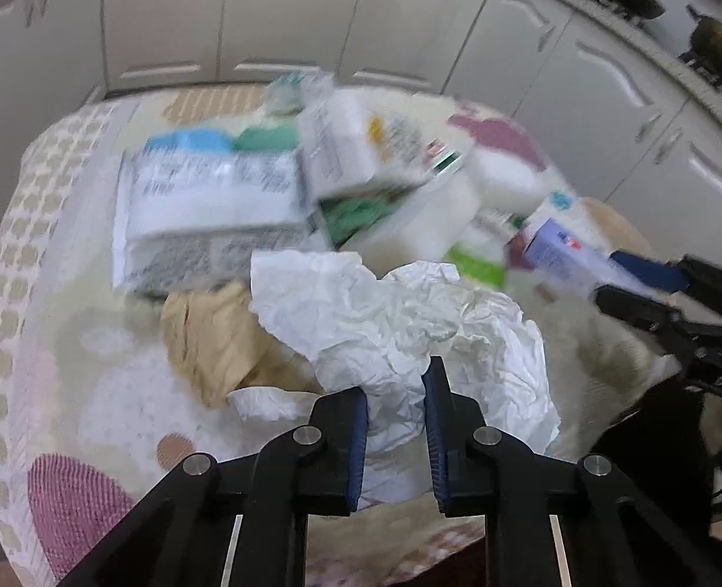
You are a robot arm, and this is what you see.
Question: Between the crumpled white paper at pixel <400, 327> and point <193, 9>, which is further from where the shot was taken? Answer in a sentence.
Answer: Looking at point <193, 9> and the crumpled white paper at pixel <400, 327>, the one further back is point <193, 9>.

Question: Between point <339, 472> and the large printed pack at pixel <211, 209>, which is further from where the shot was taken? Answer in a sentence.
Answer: Looking at the large printed pack at pixel <211, 209> and point <339, 472>, the one further back is the large printed pack at pixel <211, 209>.

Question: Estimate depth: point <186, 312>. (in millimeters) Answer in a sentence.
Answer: The distance from the camera to point <186, 312> is 152 millimeters.

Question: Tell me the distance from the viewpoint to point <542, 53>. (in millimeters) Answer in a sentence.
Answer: Point <542, 53> has a depth from the camera of 809 millimeters.

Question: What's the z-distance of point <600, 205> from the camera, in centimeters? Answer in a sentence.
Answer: Point <600, 205> sits 51.3 centimeters from the camera.

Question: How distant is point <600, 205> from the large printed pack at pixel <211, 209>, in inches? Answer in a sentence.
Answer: A string stretched from the large printed pack at pixel <211, 209> to point <600, 205> would measure 23.8 inches.

